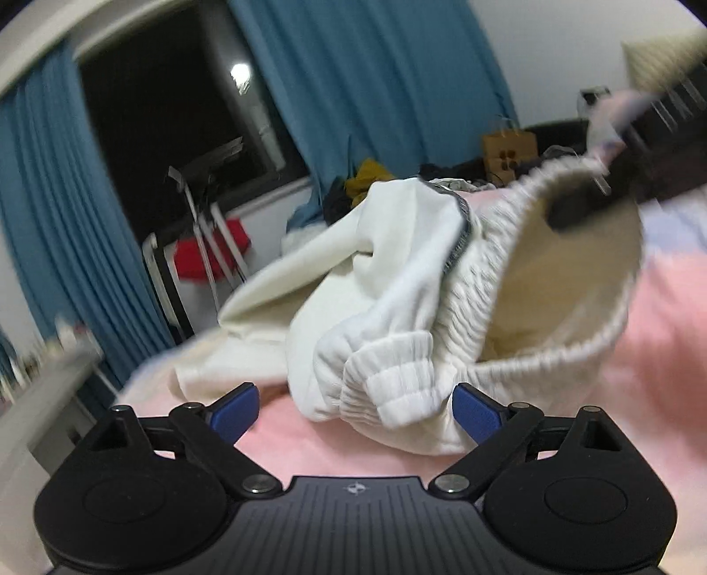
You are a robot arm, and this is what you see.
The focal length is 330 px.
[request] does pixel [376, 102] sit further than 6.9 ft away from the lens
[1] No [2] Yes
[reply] 1
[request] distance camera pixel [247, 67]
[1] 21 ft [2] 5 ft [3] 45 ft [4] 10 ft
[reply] 2
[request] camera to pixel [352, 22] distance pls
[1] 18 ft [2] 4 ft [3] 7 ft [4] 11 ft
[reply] 2
